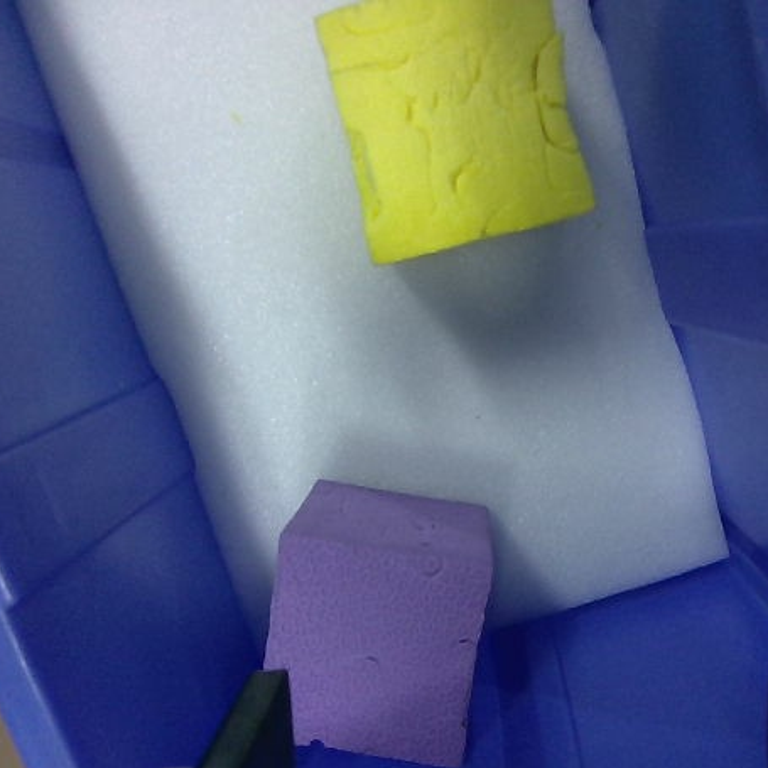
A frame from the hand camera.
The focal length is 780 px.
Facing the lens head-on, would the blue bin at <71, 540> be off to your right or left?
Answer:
Right
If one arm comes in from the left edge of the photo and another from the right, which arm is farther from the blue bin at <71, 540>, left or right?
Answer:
Right
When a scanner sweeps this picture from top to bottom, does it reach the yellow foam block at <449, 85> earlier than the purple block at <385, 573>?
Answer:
Yes
